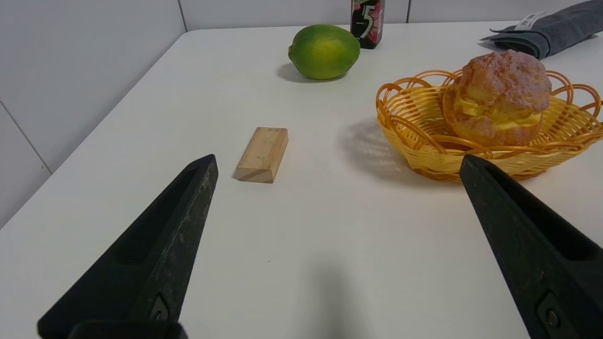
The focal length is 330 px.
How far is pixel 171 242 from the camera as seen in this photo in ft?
0.273

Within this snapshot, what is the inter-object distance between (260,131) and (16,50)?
0.710 feet

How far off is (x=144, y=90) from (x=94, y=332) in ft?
1.430

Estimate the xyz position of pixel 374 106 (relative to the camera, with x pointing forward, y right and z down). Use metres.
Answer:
(0.370, 0.081, -0.070)

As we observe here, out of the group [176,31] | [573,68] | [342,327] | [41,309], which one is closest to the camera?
[342,327]

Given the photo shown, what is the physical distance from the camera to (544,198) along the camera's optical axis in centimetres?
25.0

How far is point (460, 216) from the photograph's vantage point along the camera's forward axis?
0.795 feet

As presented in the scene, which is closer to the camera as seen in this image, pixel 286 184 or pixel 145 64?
pixel 286 184

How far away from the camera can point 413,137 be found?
0.287 m

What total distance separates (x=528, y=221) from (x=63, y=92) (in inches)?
15.93

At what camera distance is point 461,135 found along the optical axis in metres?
0.259

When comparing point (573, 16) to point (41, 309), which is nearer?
point (41, 309)

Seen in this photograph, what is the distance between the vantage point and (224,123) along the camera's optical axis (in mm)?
361

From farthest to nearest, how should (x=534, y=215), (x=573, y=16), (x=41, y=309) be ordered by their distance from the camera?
(x=573, y=16), (x=41, y=309), (x=534, y=215)

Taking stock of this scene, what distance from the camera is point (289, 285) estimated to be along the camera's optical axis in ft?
0.689

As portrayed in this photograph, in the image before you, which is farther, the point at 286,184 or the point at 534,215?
the point at 286,184

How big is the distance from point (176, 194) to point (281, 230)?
15.0 centimetres

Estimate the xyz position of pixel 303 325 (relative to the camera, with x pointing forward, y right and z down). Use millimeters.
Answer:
(190, 1, 89)

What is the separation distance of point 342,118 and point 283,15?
0.343 m

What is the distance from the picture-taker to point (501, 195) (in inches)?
3.78

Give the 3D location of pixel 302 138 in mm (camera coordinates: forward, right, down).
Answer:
(330, 2, -30)

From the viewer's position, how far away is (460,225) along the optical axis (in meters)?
0.236

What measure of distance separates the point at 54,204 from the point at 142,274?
0.271 metres
